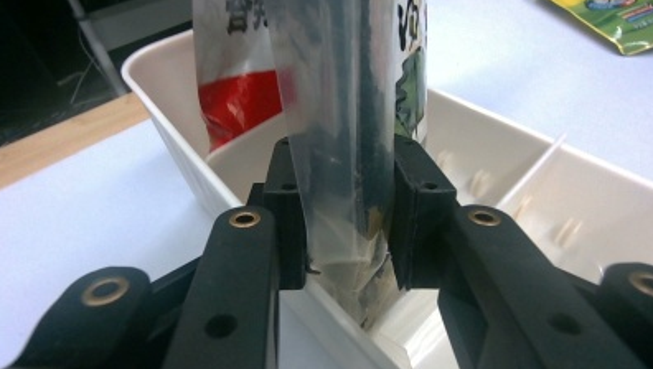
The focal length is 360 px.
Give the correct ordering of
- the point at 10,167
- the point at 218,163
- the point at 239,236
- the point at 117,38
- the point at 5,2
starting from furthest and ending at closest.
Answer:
1. the point at 117,38
2. the point at 5,2
3. the point at 10,167
4. the point at 218,163
5. the point at 239,236

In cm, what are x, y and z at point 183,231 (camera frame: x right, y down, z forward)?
(-8.7, 2.9, 21.8)

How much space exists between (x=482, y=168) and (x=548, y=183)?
0.114 ft

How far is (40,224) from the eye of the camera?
0.23 metres

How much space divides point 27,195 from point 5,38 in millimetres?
1359

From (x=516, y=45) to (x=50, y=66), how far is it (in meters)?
1.72

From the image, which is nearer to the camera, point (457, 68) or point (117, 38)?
point (457, 68)

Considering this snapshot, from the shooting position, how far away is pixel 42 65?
1.28m

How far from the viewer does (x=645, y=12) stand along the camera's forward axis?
1.114 feet

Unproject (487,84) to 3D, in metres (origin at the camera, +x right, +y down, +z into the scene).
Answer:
(0.140, -0.087, 0.311)

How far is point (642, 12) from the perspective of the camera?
0.34 metres

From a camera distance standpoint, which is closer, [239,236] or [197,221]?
[239,236]

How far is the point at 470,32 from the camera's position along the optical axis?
38.6cm

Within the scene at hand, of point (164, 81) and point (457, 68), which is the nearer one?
point (164, 81)

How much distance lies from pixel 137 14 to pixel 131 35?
9.0 cm

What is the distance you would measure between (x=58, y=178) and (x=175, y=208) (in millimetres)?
104

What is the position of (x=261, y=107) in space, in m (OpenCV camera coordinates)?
(-0.035, -0.041, 0.190)

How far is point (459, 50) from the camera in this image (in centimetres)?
35.9

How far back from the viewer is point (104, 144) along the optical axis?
0.28 m

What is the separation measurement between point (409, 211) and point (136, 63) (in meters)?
0.17

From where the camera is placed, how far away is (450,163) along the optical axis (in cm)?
21.9

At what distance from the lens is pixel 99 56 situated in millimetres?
1389

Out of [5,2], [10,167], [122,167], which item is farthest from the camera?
[5,2]
